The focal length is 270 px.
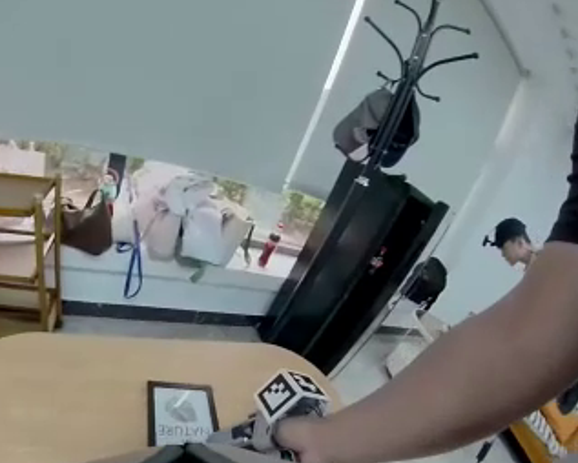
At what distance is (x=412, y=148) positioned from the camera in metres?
1.81

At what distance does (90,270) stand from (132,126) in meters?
0.64

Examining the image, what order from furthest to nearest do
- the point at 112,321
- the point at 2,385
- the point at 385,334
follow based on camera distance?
1. the point at 385,334
2. the point at 112,321
3. the point at 2,385

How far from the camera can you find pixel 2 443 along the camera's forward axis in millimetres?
184

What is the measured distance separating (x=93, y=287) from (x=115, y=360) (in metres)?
0.68

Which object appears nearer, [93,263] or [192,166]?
[93,263]

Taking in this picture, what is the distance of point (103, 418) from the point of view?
342 mm

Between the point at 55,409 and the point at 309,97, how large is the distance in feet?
4.99

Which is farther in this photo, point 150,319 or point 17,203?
point 150,319

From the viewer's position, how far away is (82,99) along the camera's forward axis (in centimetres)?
86.8

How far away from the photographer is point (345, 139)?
42.68 inches

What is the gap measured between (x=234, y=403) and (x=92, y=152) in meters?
1.18

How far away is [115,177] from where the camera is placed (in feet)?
3.37

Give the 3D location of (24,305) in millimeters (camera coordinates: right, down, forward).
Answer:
(-1097, 260, 776)

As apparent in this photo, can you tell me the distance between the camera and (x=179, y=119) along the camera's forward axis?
1.11 metres

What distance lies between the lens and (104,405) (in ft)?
1.20

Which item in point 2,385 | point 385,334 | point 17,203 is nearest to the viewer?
point 2,385

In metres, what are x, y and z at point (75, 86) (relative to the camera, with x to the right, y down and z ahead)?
(-0.736, -0.620, 0.835)

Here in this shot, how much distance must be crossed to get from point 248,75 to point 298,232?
0.92 m

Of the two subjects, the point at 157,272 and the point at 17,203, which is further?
the point at 157,272

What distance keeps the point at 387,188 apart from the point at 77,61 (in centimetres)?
123.7

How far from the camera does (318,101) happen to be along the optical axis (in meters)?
1.40

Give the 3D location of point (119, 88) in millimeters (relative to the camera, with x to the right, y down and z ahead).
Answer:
(-598, -605, 933)
